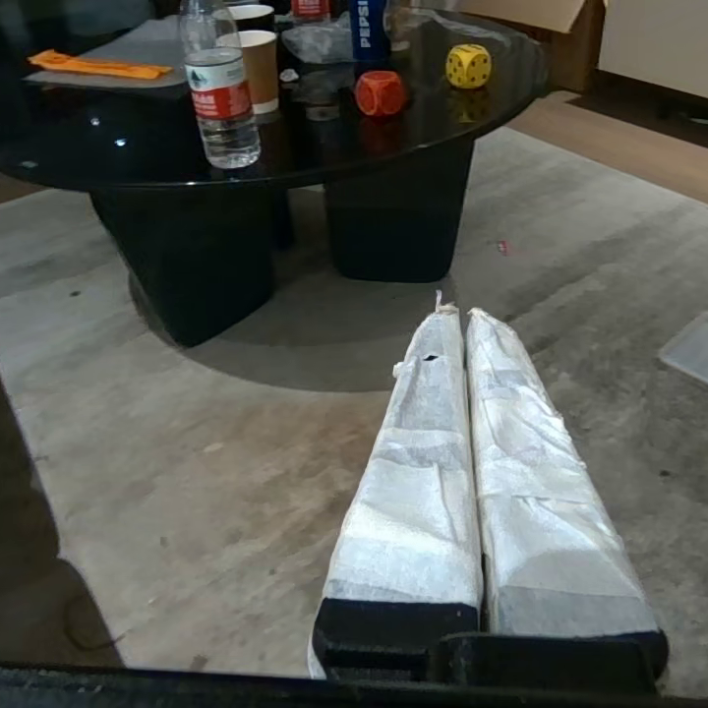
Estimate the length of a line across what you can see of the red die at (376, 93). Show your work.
Real span ≈ 6.9 cm
Opposite edges: (355, 93), (405, 93)
Span in the image = 405 - 355 = 50 px
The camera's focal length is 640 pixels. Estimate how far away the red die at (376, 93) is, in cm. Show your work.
Depth = focal length · real span / span in the image = 640 · 6.9 / 50 = 88.3 cm
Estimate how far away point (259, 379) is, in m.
1.132
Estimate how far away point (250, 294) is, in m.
1.245
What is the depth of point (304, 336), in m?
1.220
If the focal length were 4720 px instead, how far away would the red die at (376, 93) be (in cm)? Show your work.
Depth = focal length · real span / span in the image = 4720 · 6.9 / 50 = 651.4 cm
